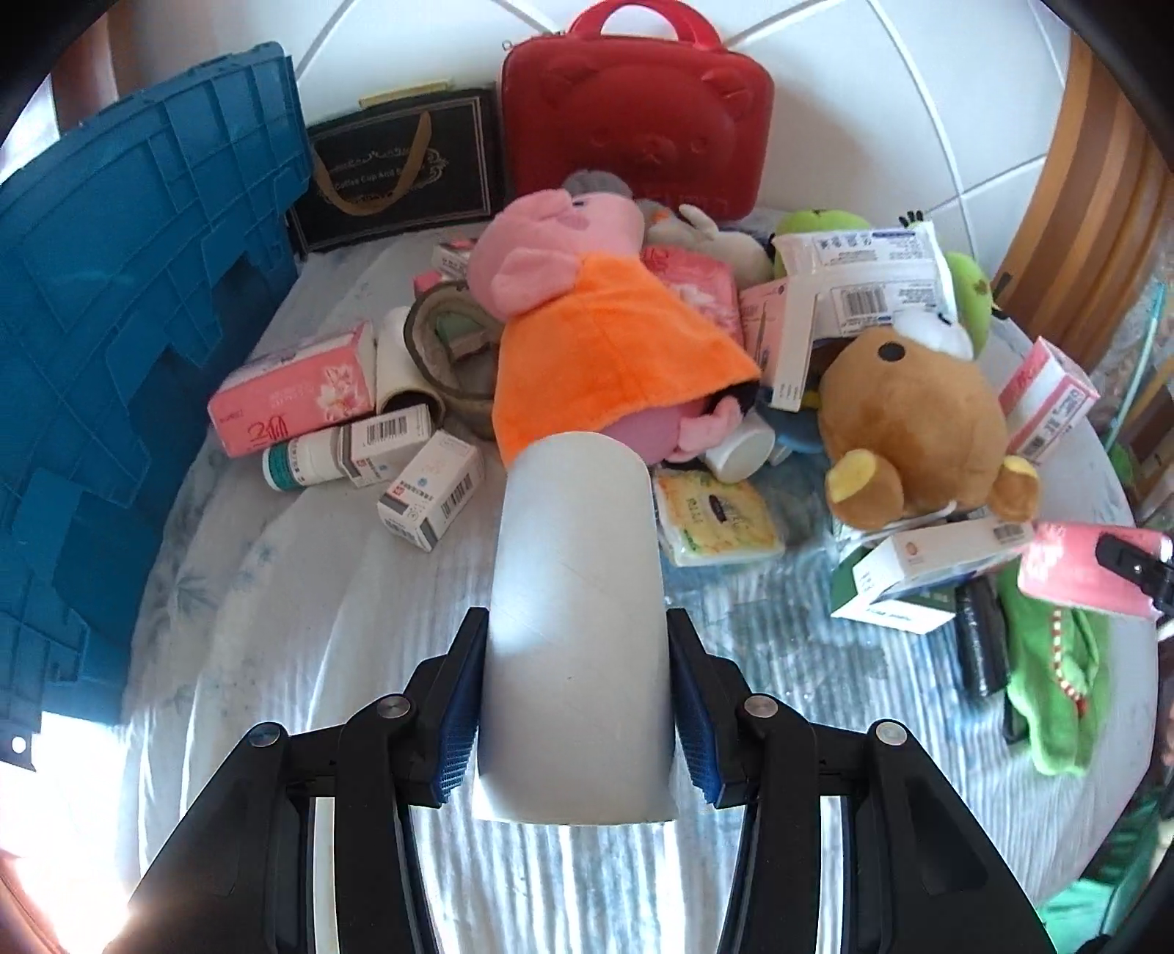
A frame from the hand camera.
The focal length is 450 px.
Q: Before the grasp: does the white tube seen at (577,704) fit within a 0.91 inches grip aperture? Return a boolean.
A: false
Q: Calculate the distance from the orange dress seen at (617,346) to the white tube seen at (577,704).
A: 5.8 inches
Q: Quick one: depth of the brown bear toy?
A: 6.4 inches
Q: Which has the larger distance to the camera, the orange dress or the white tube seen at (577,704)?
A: the orange dress
